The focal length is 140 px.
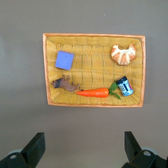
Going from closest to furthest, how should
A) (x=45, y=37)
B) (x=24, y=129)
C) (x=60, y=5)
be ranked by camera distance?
(x=45, y=37) → (x=60, y=5) → (x=24, y=129)

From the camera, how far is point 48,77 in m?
0.549

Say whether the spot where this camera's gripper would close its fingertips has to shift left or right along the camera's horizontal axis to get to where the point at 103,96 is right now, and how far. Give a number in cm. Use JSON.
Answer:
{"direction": "right", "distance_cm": 8.3}

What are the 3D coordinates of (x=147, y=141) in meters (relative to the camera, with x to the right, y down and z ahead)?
(0.301, 0.277, 0.619)

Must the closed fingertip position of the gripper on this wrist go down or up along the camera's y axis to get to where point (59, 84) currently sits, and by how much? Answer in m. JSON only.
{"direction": "up", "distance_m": 0.058}

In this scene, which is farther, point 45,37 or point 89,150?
point 89,150

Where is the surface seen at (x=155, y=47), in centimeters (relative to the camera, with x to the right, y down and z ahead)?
(30.8, -15.7, 56.2)

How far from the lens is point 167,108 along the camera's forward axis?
593 mm

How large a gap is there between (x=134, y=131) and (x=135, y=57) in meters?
0.339

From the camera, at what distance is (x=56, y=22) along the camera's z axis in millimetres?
583

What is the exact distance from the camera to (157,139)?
0.615 m

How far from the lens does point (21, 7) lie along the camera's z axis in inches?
23.06

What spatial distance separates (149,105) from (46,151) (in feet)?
1.746

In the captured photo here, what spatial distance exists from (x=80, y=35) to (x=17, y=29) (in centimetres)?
29.1

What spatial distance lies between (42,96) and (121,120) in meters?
0.377

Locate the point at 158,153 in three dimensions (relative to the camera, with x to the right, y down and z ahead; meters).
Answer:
(0.359, 0.336, 0.622)

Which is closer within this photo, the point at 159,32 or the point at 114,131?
the point at 159,32

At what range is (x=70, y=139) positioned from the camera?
0.643m

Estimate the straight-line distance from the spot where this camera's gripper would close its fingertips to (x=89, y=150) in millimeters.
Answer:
544

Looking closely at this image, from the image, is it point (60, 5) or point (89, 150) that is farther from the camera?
point (89, 150)

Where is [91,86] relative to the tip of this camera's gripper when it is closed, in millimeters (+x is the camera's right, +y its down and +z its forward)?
(34, -49, 443)

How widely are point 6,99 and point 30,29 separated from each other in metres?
0.334

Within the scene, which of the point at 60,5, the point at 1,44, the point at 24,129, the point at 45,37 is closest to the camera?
the point at 45,37

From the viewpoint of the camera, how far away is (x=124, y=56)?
53.0 centimetres

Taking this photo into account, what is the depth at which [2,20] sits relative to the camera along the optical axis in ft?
1.967

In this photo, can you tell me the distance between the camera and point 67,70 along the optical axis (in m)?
0.600

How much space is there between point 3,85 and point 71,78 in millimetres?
313
